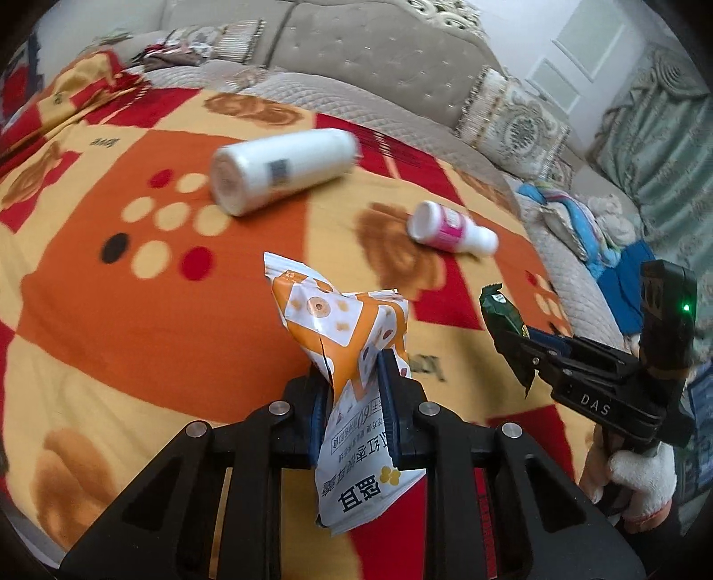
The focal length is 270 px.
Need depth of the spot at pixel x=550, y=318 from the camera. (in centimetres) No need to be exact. 33 cm
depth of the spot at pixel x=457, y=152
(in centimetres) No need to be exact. 101 cm
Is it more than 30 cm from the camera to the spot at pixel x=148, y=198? No
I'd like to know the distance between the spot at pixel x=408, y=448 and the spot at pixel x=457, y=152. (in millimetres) 1217 mm
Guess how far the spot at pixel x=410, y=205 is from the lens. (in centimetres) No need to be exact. 35 cm
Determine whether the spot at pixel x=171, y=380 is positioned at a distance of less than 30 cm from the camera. Yes
